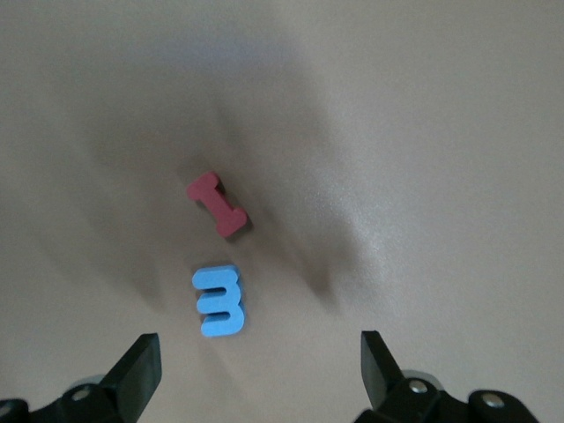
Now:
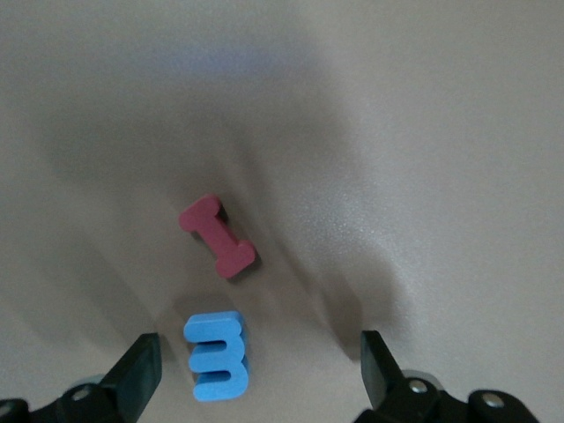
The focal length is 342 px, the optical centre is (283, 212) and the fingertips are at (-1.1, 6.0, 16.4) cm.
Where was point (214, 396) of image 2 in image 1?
[217, 332]
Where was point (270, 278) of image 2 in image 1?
[260, 237]
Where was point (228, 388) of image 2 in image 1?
[228, 325]
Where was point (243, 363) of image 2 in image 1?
[240, 305]
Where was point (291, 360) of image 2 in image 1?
[278, 304]
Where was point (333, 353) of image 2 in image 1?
[312, 299]
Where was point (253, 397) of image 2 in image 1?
[248, 333]
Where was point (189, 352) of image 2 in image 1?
[196, 297]
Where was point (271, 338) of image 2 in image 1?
[262, 284]
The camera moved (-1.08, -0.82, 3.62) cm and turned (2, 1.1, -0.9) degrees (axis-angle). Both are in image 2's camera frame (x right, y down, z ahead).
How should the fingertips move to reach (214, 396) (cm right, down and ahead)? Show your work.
Same point in image 1: (217, 332)
Lens distortion: small
Corrected for the turn = (217, 332) rotated by (-2, -1.1, 0.9) degrees = (207, 345)
Shift in y = 345 - 396 = -51 px
Pixels from centre = 345 - 212 = 133 px
Depth = (focal length · move down - pixels from centre · move ahead) / shift = (342 · (-0.82) - 133 · 3.62) / (-51) = (-280.44 - 481.46) / (-51) = -761.9 / (-51) = 14.9 cm
Right of the camera = (x - centre x) · depth / focal length = (214 - 283) · 14.9 / 342 = -3.0 cm
Down from the camera = (y - centre y) · depth / focal length = (396 - 212) · 14.9 / 342 = 8.0 cm
Offset = (right, down, depth) - fingertips = (-3.0, 8.0, 14.9) - (-1.1, 6.0, 16.4) = (-1.9, 2.0, -1.5) cm
Between the fingers? no
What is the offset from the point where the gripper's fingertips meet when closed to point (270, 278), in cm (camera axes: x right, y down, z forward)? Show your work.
Same point in image 1: (260, 237)
Lens distortion: small
Corrected for the turn = (260, 237) rotated by (-2, -1.1, 0.9) degrees = (253, 249)
Shift in y = 249 - 278 = -29 px
Pixels from centre = 249 - 212 = 37 px
Depth = (focal length · move down - pixels from centre · move ahead) / shift = (342 · (-0.82) - 37 · 3.62) / (-29) = (-280.44 - 133.94) / (-29) = -414.38 / (-29) = 14.3 cm
Right of the camera = (x - centre x) · depth / focal length = (270 - 283) · 14.3 / 342 = -0.5 cm
Down from the camera = (y - centre y) · depth / focal length = (278 - 212) · 14.3 / 342 = 2.8 cm
Offset = (right, down, depth) - fingertips = (-0.5, 2.8, 14.3) - (-1.1, 6.0, 16.4) = (0.6, -3.2, -2.1) cm
Between the fingers? no
